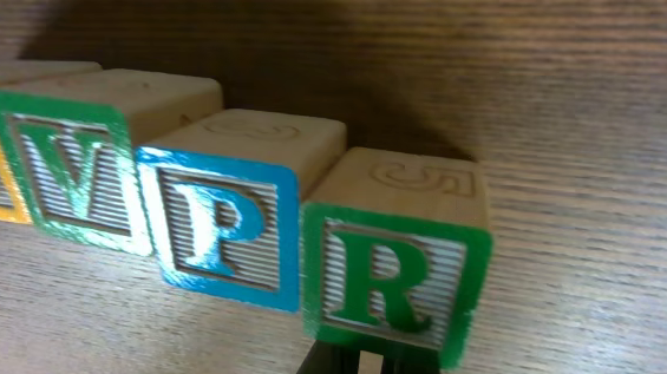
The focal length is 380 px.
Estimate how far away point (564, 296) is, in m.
0.091
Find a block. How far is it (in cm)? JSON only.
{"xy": [228, 172], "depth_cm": 6.3}
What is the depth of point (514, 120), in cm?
7.6
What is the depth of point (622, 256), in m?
0.083
